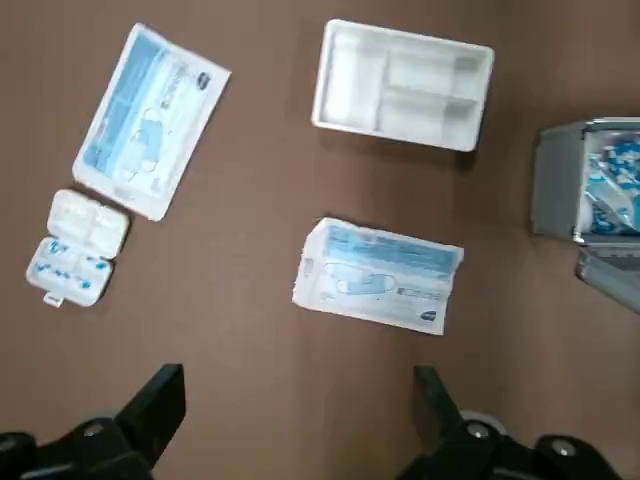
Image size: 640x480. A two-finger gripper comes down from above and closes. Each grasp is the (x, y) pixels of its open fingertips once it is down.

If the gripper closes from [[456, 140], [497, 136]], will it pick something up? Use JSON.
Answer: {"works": false, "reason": "slips"}

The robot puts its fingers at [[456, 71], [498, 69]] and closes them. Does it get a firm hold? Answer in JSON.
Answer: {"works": true}

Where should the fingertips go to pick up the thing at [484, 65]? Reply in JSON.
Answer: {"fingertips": [[405, 58], [408, 30]]}

